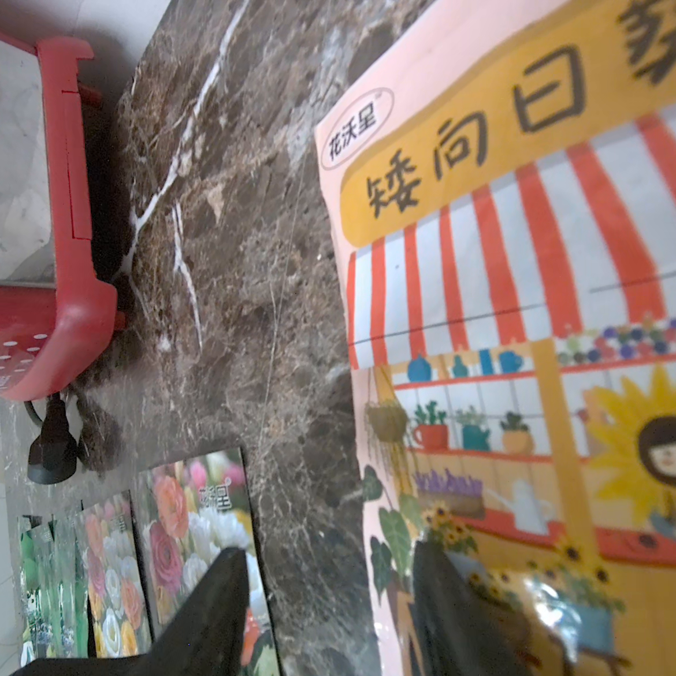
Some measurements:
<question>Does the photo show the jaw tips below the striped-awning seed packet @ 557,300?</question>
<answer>yes</answer>
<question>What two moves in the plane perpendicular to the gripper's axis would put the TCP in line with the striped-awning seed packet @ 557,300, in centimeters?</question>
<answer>4.3 cm to the right; 6.2 cm up</answer>
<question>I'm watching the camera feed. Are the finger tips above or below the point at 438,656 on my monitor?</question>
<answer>above</answer>
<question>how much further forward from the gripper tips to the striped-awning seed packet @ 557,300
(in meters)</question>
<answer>0.007 m</answer>
